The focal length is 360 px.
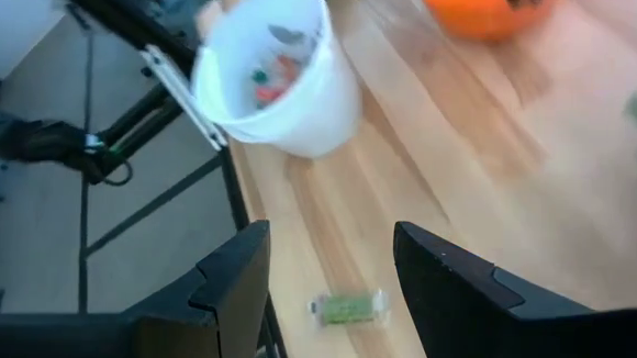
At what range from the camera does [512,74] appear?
0.316 meters

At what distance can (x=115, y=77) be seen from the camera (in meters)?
2.837

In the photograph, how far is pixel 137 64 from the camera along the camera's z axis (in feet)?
8.927

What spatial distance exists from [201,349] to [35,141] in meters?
0.589

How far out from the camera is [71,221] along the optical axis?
2416 millimetres

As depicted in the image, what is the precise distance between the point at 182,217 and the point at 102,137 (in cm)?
133.0

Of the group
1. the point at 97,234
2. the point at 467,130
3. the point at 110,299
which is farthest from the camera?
the point at 97,234

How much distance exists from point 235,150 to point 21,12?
481.8 centimetres

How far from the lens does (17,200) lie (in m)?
3.030

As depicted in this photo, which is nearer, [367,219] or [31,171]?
[367,219]

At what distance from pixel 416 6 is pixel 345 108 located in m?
0.152

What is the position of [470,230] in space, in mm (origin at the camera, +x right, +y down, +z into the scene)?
(122, 41, 290)

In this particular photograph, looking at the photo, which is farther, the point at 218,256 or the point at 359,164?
the point at 359,164

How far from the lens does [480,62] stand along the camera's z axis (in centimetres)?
33.4

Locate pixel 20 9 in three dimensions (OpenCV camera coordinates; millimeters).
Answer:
(-3175, -1806, 3691)

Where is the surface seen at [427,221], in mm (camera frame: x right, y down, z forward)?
(93, 36, 309)

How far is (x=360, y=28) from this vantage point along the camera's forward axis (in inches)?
16.60

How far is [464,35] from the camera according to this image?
332 mm

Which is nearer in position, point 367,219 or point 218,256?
point 218,256

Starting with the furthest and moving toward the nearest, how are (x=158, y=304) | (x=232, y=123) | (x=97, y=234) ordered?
(x=97, y=234), (x=232, y=123), (x=158, y=304)

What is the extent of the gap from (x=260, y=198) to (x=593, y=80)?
32.3cm

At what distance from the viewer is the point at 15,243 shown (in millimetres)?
2754

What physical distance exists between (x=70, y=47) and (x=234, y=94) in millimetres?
4322
